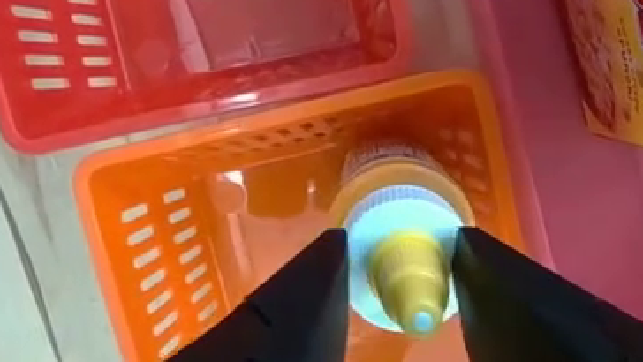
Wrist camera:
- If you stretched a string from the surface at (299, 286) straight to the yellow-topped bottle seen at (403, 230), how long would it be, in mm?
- 34 mm
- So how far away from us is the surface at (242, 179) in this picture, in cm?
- 21.0 cm
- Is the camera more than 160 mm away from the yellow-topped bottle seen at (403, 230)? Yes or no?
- No
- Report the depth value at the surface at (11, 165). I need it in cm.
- 22.3 cm
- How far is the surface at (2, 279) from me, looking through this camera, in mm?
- 231 mm
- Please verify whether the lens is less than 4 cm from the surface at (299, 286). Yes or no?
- No
